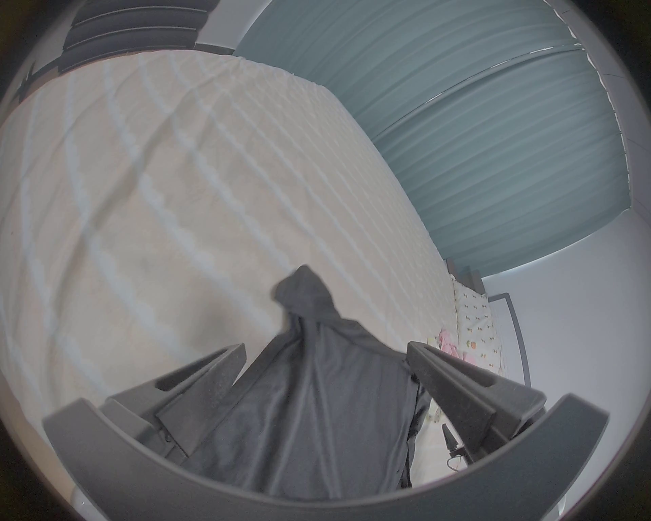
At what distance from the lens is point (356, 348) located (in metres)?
0.26

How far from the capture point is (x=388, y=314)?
1.198 feet

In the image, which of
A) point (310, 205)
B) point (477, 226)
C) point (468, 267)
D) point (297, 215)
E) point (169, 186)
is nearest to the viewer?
point (169, 186)

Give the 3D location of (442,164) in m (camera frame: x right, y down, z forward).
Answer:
(0.881, -0.721, 1.068)

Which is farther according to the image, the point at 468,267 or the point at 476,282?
the point at 468,267

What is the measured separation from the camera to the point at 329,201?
0.35m

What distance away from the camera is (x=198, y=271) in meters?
0.15

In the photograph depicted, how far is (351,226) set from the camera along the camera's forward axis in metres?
0.38

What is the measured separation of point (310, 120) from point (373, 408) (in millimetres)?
713

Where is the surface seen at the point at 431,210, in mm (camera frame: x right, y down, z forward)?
(898, -418, 1317)

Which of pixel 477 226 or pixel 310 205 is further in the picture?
pixel 477 226

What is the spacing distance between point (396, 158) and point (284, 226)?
1347 mm

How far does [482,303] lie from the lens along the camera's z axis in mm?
1105

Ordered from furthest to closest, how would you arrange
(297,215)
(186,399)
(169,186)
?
(297,215) → (169,186) → (186,399)

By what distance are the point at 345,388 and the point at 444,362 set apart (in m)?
0.21

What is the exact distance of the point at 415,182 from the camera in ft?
4.08

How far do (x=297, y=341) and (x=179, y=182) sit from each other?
0.23 metres

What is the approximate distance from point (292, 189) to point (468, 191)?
1.49 meters

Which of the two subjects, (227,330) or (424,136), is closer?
(227,330)

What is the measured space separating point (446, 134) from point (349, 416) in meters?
1.57

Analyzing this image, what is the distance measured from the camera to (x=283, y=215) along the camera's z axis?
0.25 metres

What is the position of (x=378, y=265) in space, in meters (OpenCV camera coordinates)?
(0.126, 0.011, 0.404)

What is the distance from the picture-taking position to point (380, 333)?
1.066 feet
